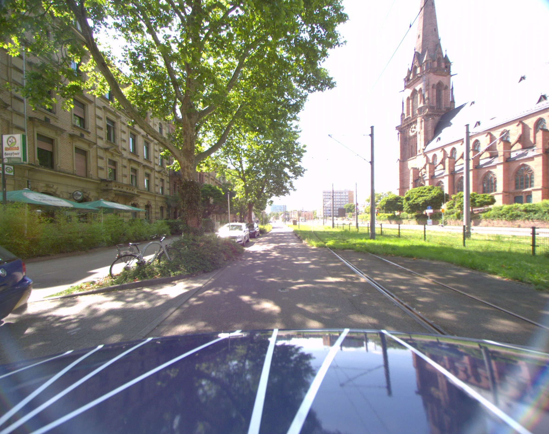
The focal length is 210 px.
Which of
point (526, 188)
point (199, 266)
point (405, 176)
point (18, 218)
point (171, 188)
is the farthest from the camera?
point (405, 176)

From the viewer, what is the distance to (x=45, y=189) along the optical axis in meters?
14.1

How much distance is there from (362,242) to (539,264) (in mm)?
6484

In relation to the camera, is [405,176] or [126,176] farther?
[405,176]

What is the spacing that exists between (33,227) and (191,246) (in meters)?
6.68

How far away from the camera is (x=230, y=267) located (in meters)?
7.59

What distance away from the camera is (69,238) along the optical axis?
960 centimetres

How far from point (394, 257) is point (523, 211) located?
103 ft

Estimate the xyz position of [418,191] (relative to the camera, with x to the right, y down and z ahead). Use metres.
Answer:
(30.04, -5.21, 43.64)

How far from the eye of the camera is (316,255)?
9620 mm

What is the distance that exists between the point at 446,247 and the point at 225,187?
55.2 meters

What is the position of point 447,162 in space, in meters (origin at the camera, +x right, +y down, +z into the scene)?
(41.01, -12.84, 49.67)

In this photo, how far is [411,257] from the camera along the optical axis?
7.68 meters

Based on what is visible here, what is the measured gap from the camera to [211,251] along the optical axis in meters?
7.48

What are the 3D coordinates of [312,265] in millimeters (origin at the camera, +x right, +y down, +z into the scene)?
(1390, 1779, 7578)

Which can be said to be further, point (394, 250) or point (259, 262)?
point (394, 250)

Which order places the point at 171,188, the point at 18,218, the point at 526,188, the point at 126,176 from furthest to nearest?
the point at 526,188 > the point at 171,188 > the point at 126,176 > the point at 18,218

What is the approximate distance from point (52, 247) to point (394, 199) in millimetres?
59680

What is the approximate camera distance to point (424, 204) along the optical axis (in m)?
40.5

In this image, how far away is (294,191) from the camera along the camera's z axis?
2759 centimetres

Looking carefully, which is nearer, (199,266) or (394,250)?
(199,266)

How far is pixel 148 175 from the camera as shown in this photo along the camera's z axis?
25.7m

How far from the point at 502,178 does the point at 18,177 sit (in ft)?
210
